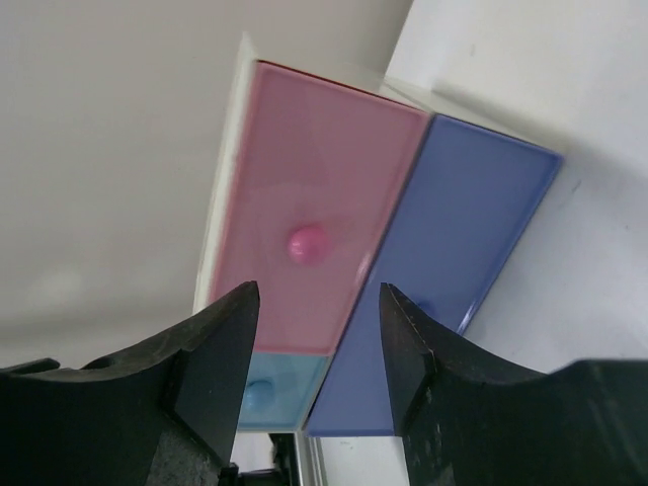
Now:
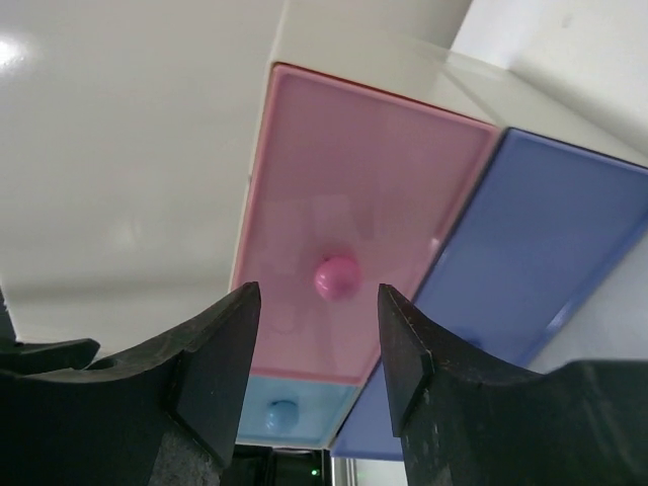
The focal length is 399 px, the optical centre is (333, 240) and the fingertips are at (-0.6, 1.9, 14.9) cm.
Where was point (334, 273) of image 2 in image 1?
[306, 241]
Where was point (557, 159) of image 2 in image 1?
[474, 139]
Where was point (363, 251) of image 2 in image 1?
[331, 222]
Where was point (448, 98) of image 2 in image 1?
[389, 95]
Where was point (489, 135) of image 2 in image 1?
[421, 119]
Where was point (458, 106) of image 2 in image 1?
[397, 99]
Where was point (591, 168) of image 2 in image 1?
[500, 147]
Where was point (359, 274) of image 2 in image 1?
[327, 243]
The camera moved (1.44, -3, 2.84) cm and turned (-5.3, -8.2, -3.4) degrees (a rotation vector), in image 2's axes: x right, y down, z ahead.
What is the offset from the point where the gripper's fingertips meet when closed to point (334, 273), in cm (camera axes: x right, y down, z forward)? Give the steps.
In image 1: (306, 241)
Lens distortion: small
Corrected for the turn = (306, 241) rotated by (5.3, 8.2, 3.4) degrees = (364, 204)
Shift in y = 204 − 273 = -69 px
Pixels from centre = 204 − 240 = -36 px
Depth = (focal length × move down − pixels from centre × move ahead) ÷ shift = (399 × (-3) − (-36) × 2.84) ÷ (-69) = (-1197 − (-102.24)) ÷ (-69) = -1094.76 ÷ (-69) = 15.9 cm
Right of the camera = (x − centre x) × depth ÷ focal length = (334 − 333) × 15.9 ÷ 399 = 0.0 cm
Down from the camera = (y − centre y) × depth ÷ focal length = (273 − 240) × 15.9 ÷ 399 = 1.3 cm
Offset = (right, down, depth) − fingertips = (0.0, 1.3, 15.9) − (-0.6, 1.9, 14.9) = (0.6, -0.6, 1.0) cm
Would the fingertips close on that exact spot? maybe
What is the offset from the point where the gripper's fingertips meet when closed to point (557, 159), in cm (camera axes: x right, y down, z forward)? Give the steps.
In image 1: (474, 139)
Lens distortion: small
Corrected for the turn = (474, 139) rotated by (5.3, 8.2, 3.4) degrees = (555, 102)
Shift in y = 102 − 159 = -57 px
Pixels from centre = 102 − 240 = -138 px
Depth = (focal length × move down − pixels from centre × move ahead) ÷ shift = (399 × (-3) − (-138) × 2.84) ÷ (-57) = (-1197 − (-391.92)) ÷ (-57) = -805.08 ÷ (-57) = 14.1 cm
Right of the camera = (x − centre x) × depth ÷ focal length = (557 − 333) × 14.1 ÷ 399 = 7.9 cm
Down from the camera = (y − centre y) × depth ÷ focal length = (159 − 240) × 14.1 ÷ 399 = -2.9 cm
Offset = (right, down, depth) − fingertips = (7.9, -2.9, 14.1) − (-0.6, 1.9, 14.9) = (8.5, -4.8, -0.8) cm
Would the fingertips close on that exact spot? no
